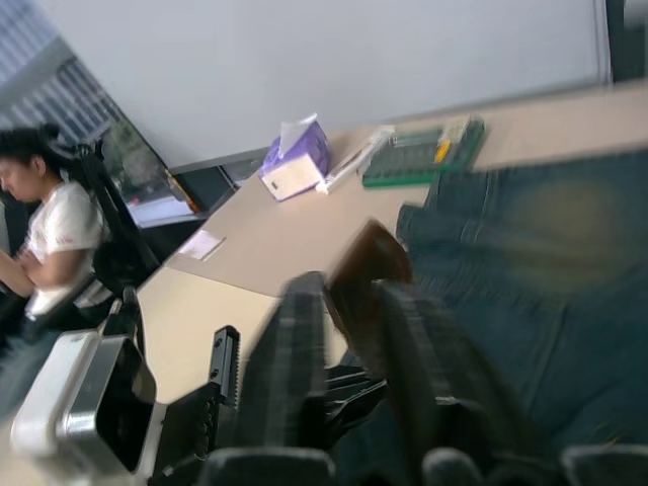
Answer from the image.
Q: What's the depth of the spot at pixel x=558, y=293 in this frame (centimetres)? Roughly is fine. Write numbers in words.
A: thirty centimetres
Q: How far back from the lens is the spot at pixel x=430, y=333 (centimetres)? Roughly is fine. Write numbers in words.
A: seven centimetres
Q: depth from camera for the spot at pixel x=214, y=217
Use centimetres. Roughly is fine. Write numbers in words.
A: seventy-five centimetres
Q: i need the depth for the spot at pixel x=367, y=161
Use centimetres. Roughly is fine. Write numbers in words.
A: sixty-two centimetres
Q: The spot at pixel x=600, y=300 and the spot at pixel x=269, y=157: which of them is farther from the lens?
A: the spot at pixel x=269, y=157
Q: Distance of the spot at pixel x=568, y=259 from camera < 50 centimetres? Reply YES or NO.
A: YES
